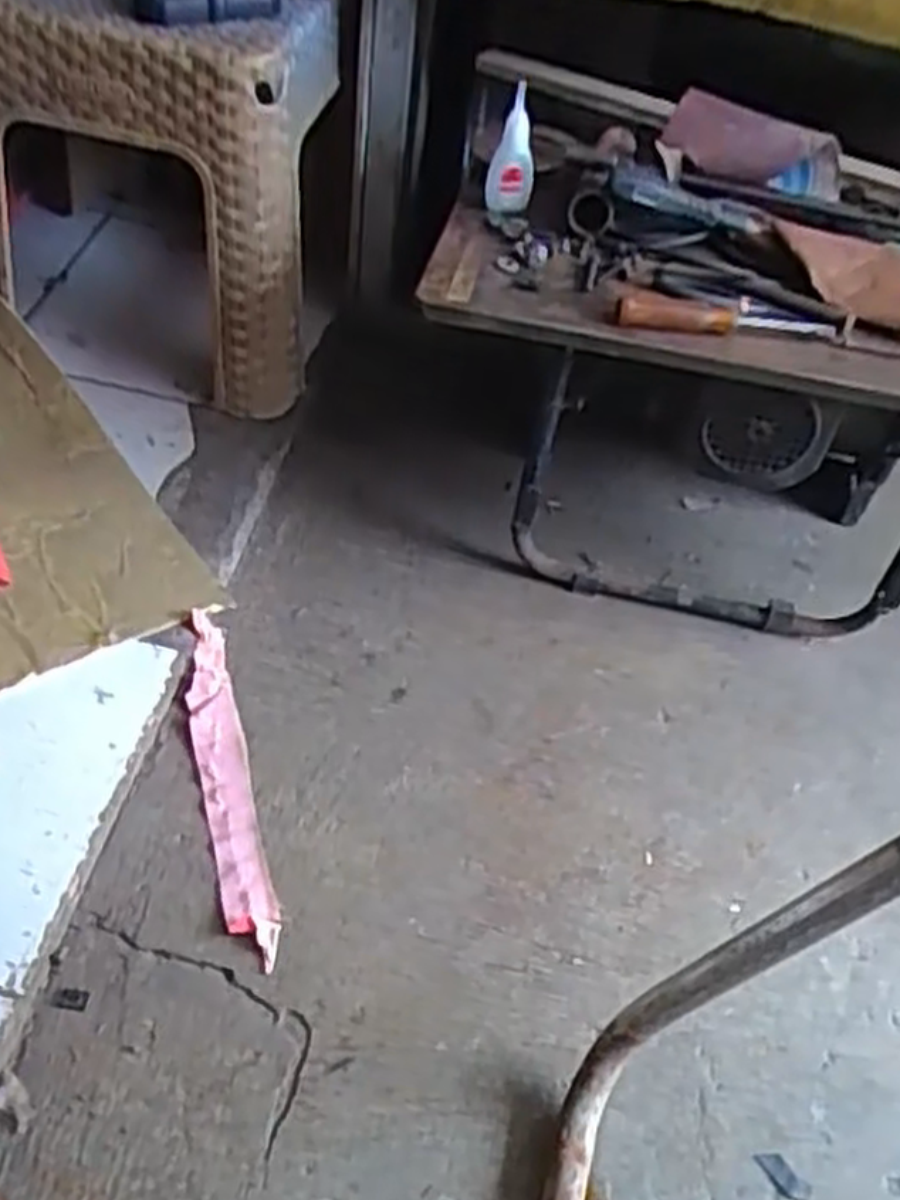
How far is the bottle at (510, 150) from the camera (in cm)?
78.7
